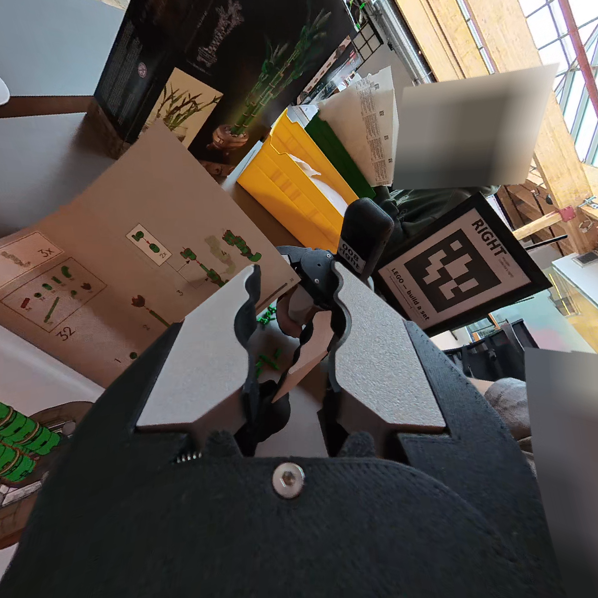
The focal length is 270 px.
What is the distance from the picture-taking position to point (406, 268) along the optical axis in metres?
0.711

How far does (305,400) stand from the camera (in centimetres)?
35.1

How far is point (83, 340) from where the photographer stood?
19.5 cm

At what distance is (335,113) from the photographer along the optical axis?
701mm

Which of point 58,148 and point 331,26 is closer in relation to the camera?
point 58,148

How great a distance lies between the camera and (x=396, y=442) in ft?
0.203

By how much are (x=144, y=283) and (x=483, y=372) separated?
6.441ft

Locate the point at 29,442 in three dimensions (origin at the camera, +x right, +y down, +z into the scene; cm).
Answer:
(-15.3, 8.1, 15.7)

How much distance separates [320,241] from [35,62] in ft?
1.416

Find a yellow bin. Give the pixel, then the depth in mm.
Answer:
(288, 183), 454 mm

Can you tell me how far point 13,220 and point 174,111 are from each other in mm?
181

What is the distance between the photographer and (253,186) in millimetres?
467

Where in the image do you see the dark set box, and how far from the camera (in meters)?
[217,53], 0.250 meters

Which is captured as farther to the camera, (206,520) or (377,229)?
(377,229)

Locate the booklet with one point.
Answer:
(119, 271)

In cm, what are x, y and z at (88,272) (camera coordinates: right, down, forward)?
(-16.9, -2.3, 21.8)

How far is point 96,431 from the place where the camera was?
0.063 m

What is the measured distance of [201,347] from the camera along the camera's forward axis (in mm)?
84

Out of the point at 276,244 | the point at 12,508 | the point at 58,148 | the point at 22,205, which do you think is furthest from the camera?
the point at 276,244

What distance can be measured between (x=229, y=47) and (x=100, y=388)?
318mm
